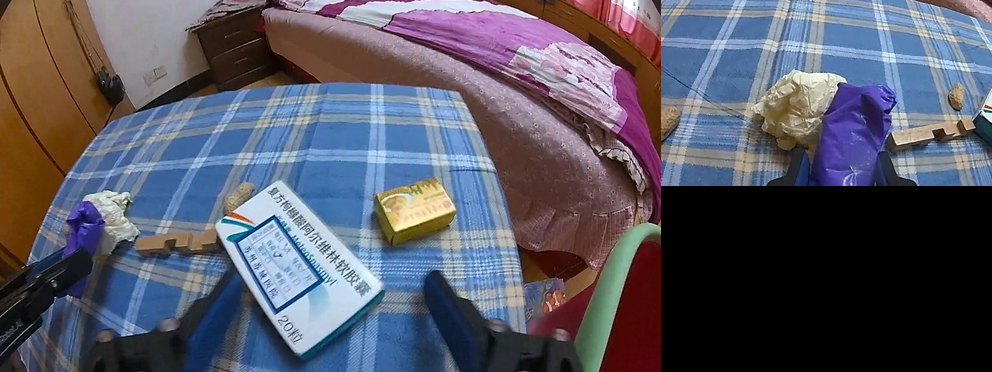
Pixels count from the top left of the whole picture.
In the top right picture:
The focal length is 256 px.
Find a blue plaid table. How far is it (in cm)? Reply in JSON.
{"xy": [681, 49], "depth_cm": 18.7}
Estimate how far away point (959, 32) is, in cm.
29.2
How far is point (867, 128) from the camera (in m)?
0.119
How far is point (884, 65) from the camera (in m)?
0.221
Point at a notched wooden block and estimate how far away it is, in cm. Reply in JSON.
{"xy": [931, 136], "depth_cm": 17.1}
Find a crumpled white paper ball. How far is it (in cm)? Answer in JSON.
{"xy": [796, 106], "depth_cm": 13.4}
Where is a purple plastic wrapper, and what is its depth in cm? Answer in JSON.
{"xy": [849, 154], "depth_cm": 11.1}
